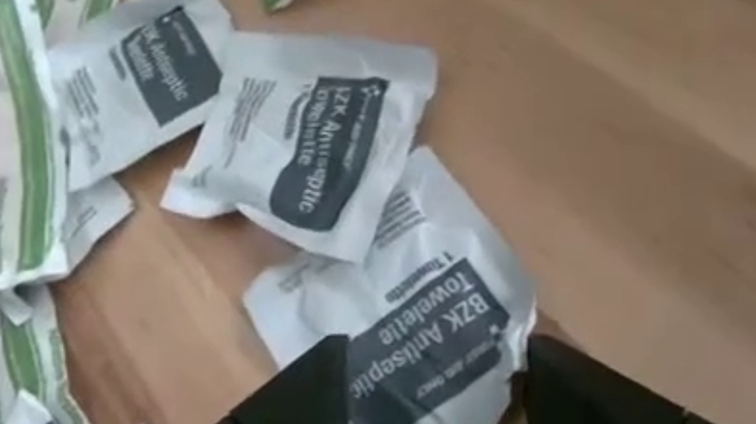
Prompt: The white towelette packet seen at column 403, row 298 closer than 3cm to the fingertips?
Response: yes

